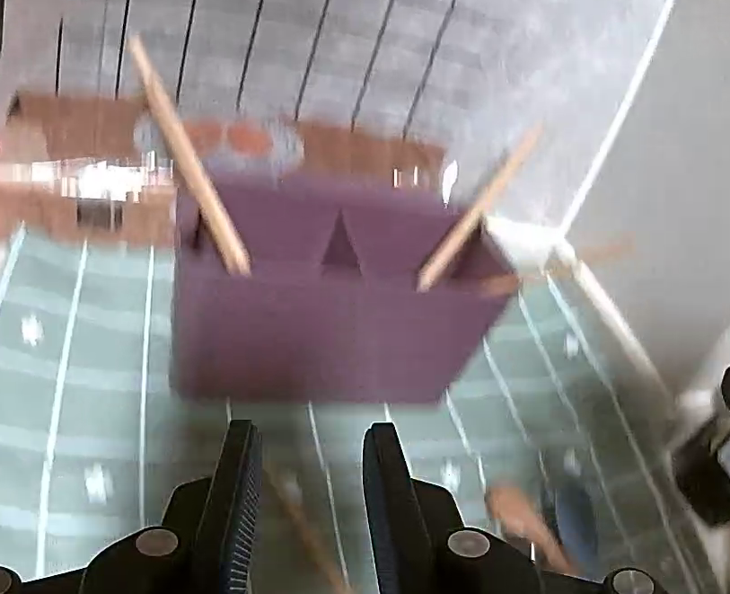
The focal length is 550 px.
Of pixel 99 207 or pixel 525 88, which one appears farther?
pixel 525 88

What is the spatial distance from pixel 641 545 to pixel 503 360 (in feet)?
0.579

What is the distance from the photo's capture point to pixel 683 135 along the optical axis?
0.361m

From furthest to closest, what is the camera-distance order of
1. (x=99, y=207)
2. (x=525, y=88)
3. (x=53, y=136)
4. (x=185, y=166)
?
(x=525, y=88) → (x=99, y=207) → (x=53, y=136) → (x=185, y=166)

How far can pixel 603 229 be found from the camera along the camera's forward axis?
0.447 metres

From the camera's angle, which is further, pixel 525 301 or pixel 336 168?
pixel 525 301

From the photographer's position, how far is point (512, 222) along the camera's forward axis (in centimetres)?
47.2

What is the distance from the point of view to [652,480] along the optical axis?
34.4 cm

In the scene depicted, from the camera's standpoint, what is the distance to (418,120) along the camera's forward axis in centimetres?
38.5

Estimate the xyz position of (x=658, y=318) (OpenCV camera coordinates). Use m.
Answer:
(0.228, 0.017, 0.384)

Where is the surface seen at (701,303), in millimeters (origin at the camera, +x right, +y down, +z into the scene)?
(244, 5, 345)

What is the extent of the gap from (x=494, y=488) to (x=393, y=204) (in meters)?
0.184

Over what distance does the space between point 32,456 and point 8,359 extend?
64 millimetres

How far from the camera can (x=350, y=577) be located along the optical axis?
9.94 inches

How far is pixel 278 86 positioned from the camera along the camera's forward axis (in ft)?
1.120

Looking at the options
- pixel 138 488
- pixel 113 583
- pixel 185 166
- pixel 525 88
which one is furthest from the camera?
pixel 525 88

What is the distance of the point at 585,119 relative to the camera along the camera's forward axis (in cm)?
41.8

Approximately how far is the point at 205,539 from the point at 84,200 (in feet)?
1.080

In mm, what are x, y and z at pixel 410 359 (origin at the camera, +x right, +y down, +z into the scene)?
(27, 36, 317)

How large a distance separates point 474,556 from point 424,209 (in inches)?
11.10

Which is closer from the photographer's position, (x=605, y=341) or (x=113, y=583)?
(x=113, y=583)

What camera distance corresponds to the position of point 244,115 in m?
0.348

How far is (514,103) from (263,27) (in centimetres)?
19.7
